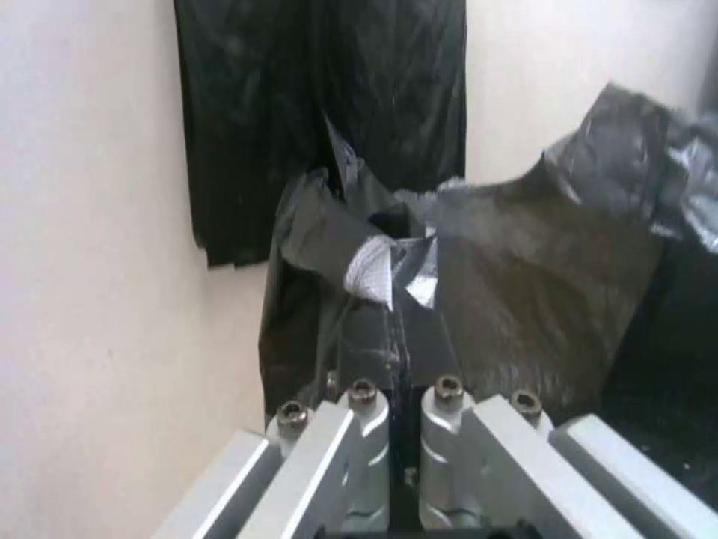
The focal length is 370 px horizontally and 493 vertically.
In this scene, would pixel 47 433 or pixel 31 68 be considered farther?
pixel 47 433

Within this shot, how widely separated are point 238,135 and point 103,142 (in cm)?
12.6

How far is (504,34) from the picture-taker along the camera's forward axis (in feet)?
1.44

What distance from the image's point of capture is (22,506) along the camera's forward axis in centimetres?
42.1

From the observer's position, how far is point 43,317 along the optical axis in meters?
0.36

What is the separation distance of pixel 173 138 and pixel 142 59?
0.06m

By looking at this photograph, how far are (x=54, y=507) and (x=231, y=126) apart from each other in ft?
1.38

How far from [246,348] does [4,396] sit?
0.25m

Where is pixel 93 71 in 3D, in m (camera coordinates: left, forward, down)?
(0.228, 0.307, -0.129)

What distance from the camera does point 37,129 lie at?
1.009 feet

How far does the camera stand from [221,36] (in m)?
0.30

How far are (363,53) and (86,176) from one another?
276 millimetres

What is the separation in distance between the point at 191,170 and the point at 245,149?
0.05 m

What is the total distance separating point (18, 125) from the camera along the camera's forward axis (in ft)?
0.99

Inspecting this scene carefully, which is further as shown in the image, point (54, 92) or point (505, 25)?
point (505, 25)

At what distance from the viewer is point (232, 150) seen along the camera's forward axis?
0.33 metres

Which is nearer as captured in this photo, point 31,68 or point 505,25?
point 31,68

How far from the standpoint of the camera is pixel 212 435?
493 mm

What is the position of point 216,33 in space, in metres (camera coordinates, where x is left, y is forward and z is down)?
(0.117, 0.296, -0.147)

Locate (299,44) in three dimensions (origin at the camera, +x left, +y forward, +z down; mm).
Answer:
(53, 322, -152)

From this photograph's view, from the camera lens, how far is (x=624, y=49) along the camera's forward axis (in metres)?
0.54
